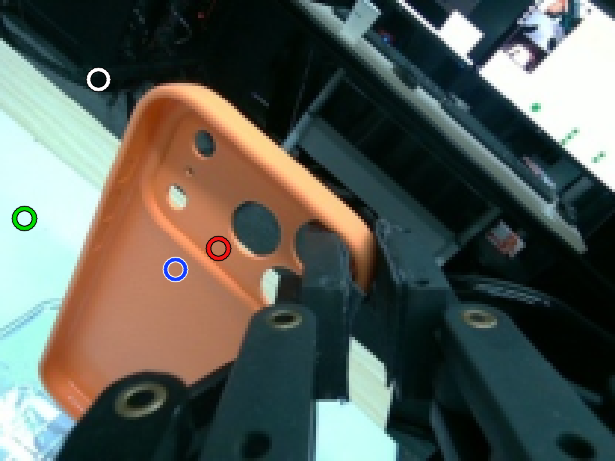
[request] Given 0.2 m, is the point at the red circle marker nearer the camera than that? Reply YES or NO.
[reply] YES
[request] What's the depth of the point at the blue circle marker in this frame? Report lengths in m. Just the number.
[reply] 0.129
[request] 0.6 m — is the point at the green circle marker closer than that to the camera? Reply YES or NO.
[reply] YES
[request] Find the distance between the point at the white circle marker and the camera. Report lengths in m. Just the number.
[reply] 1.530
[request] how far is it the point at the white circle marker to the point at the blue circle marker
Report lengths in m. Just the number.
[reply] 1.668
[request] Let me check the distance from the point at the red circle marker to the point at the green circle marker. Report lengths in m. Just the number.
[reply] 0.247
